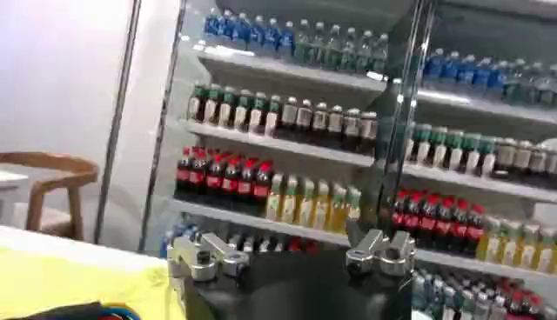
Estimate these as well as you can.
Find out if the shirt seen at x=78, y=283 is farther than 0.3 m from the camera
yes

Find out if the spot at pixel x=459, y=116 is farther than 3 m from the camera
no

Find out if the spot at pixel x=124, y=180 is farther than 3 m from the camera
no

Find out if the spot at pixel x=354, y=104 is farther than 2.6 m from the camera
no

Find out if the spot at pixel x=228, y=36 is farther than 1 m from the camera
yes

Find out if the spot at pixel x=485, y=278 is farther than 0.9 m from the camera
yes

